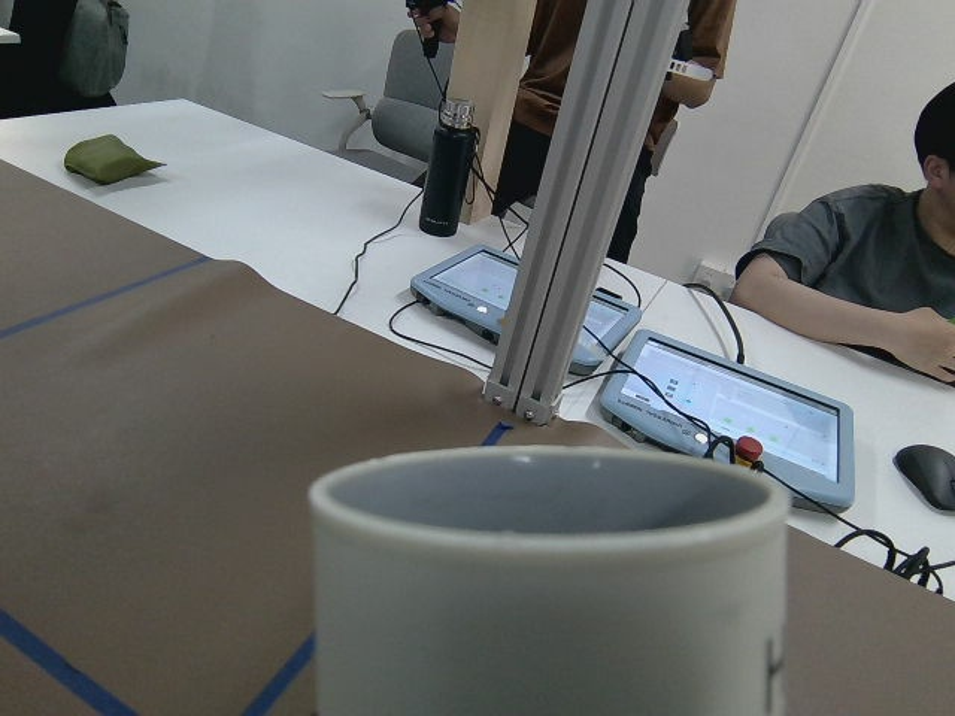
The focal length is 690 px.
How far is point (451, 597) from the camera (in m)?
0.10
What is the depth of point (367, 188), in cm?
136.1
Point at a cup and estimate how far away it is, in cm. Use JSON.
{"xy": [496, 581], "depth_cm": 9.3}
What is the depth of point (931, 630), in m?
0.51
